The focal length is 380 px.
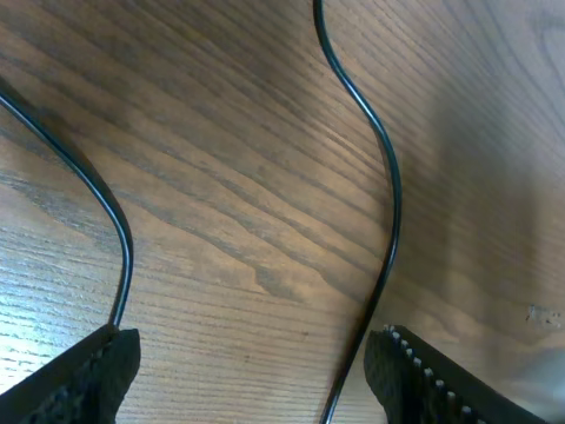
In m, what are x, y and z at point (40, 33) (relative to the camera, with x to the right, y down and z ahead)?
(-0.084, -0.062, 0.126)

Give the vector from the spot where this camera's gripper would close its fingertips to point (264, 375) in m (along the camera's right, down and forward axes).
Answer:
(-0.002, 0.056, 0.116)

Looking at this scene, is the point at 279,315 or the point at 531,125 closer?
the point at 279,315

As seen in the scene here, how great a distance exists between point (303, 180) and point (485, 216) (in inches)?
7.07

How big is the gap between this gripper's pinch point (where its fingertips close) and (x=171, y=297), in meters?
0.09

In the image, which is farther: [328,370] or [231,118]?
[328,370]

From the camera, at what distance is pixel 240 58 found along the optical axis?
0.17 meters

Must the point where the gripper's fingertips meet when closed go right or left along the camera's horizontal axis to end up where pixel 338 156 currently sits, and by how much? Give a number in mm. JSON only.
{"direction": "right", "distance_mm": 38}

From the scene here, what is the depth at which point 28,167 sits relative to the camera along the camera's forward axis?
0.431 ft

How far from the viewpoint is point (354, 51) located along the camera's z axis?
20.5 centimetres

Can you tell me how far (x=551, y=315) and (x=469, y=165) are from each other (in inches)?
9.24

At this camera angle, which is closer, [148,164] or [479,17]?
[148,164]

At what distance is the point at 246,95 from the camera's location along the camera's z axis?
0.572 feet

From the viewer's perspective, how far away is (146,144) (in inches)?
6.04

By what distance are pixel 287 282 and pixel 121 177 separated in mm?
103

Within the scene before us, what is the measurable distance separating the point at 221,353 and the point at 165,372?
0.096 feet

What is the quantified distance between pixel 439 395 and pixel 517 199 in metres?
0.31

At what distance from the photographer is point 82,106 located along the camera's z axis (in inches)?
5.42

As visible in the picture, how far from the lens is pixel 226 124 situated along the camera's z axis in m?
0.17

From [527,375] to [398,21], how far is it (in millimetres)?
377

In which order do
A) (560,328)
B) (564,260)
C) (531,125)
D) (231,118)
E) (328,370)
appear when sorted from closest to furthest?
(231,118), (328,370), (531,125), (564,260), (560,328)

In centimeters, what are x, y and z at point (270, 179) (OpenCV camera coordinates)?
(-0.7, -1.6, 19.0)

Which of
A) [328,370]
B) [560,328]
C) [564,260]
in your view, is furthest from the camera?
[560,328]

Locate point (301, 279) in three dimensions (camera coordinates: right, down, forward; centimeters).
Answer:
(1.0, 3.7, 21.3)

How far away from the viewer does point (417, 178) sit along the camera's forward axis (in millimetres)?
252

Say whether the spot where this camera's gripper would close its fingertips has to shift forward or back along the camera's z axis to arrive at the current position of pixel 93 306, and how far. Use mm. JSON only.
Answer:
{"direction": "forward", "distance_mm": 58}

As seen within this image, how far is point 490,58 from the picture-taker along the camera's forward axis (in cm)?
27.1
